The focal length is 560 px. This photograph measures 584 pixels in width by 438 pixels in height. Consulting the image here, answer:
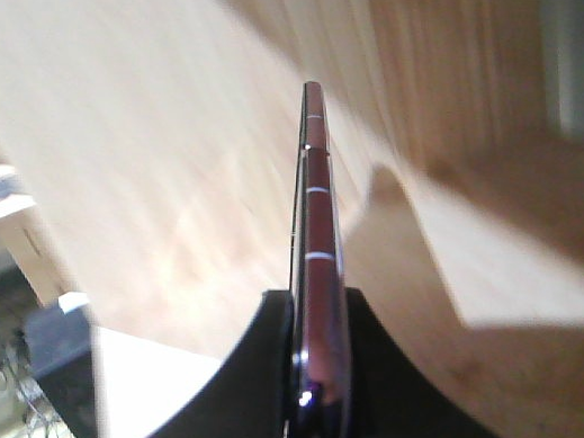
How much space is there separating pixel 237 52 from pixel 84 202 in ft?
0.32

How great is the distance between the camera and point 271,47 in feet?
0.85

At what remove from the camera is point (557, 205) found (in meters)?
0.28

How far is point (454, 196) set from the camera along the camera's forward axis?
1.040 feet

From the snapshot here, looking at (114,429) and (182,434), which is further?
(114,429)

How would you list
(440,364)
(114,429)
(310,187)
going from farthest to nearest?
1. (114,429)
2. (440,364)
3. (310,187)

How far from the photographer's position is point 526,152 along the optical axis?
33.2 centimetres

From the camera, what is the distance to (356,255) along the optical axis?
11.65 inches

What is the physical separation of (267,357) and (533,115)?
309 mm

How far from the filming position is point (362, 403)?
2.98 inches

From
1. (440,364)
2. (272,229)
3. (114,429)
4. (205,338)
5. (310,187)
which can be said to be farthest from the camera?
(272,229)

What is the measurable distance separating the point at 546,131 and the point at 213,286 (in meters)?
0.23

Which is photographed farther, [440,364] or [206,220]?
[206,220]

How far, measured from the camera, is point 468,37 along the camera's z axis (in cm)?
29.7

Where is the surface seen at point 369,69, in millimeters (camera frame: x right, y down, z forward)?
(40, -78, 284)

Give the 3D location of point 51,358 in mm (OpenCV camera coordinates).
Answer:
(-489, 283, 1173)

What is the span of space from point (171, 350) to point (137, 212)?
69 millimetres

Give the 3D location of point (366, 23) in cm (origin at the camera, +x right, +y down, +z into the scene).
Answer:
(3.7, -9.7, 27.1)

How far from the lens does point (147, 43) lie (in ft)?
0.78

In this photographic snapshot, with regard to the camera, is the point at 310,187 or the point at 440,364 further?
the point at 440,364

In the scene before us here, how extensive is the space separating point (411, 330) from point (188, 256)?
0.399ft

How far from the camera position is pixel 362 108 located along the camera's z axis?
29.3cm

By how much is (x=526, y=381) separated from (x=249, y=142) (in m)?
0.16
